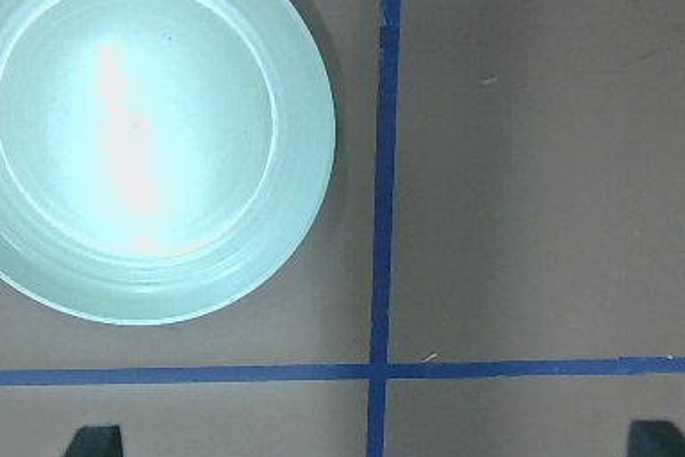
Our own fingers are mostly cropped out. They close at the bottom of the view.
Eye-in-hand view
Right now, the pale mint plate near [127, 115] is 11.4 in from the gripper tips.
